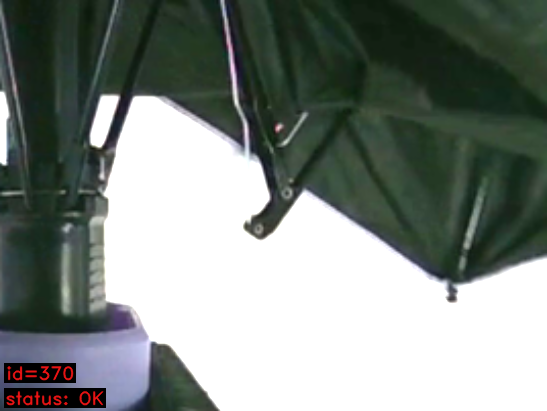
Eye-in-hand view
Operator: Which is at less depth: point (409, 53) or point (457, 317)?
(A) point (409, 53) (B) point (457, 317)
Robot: (A)
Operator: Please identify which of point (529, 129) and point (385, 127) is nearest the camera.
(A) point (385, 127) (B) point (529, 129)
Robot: (B)
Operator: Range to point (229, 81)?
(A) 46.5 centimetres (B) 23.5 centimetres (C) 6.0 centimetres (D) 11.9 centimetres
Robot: (B)
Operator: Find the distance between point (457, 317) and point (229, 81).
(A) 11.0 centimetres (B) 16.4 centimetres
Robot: (A)
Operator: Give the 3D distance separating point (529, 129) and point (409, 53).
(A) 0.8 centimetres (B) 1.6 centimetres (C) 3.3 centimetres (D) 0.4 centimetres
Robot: (C)
